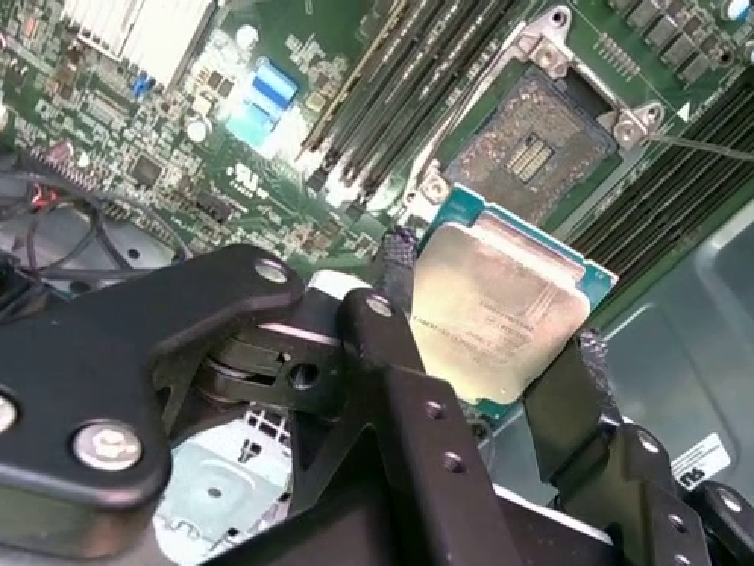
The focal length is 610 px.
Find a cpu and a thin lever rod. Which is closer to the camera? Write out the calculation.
Cpu: pixel (498, 313), depth ≈ 14.4 cm
Thin lever rod: pixel (728, 152), depth ≈ 25.6 cm
Comparison: 14.4 < 25.6
Closer: cpu
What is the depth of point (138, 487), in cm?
5.9
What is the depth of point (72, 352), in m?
0.069
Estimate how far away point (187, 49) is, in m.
0.234
